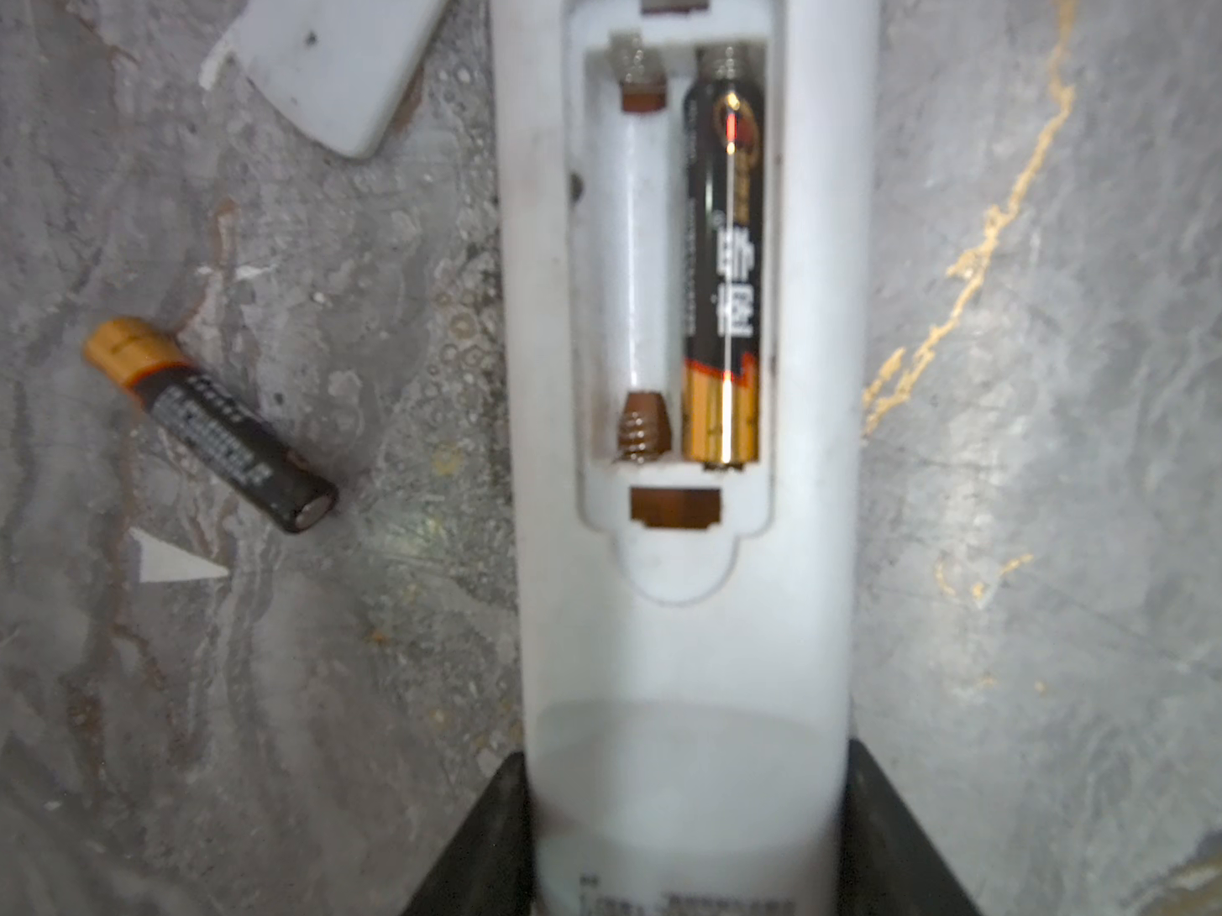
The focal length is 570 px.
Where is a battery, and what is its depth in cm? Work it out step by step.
Location: (129, 348)
Edge pixels: (101, 325), (319, 519)
Apparent size = √((319 - 101)² + (519 - 325)²) = 292 px
Actual size ≈ 4.8 cm
Distance from the camera = focal length × actual size / apparent size = 570 × 4.8 / 292 = 9.4 cm
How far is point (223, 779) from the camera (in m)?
0.111
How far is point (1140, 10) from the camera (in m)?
0.076
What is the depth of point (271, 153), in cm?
9.3
